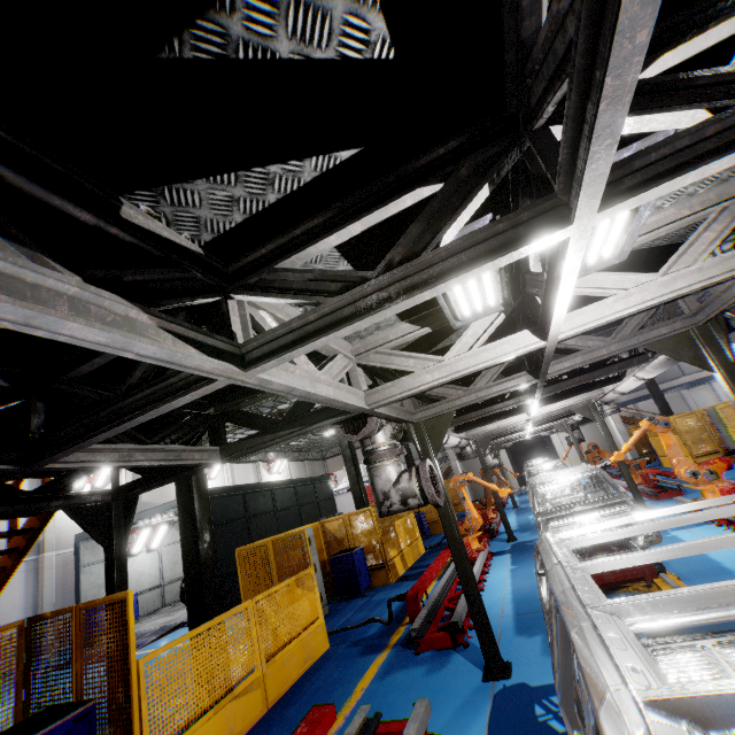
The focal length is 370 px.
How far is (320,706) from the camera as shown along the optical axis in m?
3.92

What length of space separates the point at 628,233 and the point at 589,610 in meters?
2.79

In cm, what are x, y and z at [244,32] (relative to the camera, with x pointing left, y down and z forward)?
(46, -125, 137)

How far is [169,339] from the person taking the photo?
1.83m

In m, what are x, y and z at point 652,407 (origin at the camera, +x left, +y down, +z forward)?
(-25.26, 3.51, 32.53)

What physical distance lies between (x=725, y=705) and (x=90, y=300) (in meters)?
2.35

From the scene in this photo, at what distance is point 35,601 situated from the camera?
16.0m

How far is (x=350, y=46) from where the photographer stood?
1.50m

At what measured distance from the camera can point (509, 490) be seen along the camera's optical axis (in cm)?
1030

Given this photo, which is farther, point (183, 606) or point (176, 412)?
point (183, 606)

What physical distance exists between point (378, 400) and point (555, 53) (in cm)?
316

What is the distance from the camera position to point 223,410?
477 centimetres

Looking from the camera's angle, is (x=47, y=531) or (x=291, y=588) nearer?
(x=291, y=588)

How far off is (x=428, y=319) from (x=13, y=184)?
3.32m

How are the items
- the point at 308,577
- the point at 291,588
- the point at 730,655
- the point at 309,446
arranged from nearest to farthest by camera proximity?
the point at 730,655
the point at 291,588
the point at 308,577
the point at 309,446

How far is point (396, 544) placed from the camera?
12.4 m

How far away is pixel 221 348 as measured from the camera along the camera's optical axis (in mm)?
2170

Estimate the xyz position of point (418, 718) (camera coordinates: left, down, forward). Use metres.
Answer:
(-0.51, 3.49, 3.66)

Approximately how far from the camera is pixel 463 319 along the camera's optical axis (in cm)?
359

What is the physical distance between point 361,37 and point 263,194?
877mm

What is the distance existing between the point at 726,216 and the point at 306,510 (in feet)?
65.5

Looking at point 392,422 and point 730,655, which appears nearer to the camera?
point 730,655

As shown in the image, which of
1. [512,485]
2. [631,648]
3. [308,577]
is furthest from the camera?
[512,485]
